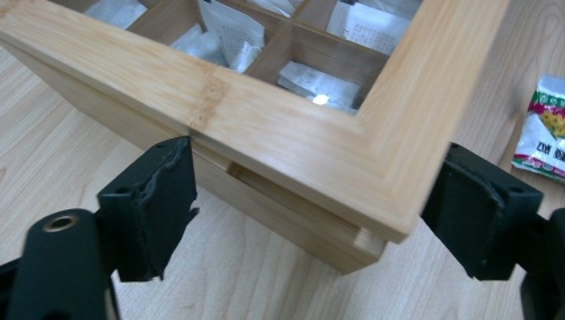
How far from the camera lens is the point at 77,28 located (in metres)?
0.118

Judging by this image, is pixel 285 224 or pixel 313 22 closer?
pixel 285 224

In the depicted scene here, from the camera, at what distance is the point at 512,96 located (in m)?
0.203

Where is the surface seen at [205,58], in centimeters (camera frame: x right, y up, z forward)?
(-4.6, 6.2, 17.5)

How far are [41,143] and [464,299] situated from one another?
11.44 inches

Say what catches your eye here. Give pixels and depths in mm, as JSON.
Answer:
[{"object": "lid", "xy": [293, 134], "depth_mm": 84}]

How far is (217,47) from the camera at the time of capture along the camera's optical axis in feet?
0.586

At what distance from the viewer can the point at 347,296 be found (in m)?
0.156

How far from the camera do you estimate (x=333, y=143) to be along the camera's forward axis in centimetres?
8.1

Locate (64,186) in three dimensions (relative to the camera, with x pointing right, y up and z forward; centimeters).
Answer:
(-14.7, -1.7, 19.3)

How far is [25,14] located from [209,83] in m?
0.108

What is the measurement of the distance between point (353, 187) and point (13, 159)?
0.809 feet

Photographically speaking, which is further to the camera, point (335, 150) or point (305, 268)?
point (305, 268)

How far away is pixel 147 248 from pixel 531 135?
217mm

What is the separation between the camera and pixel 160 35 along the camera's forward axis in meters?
0.160

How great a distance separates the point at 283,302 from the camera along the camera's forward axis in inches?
6.16

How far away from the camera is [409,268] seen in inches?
6.30

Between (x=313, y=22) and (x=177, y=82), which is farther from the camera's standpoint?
(x=313, y=22)
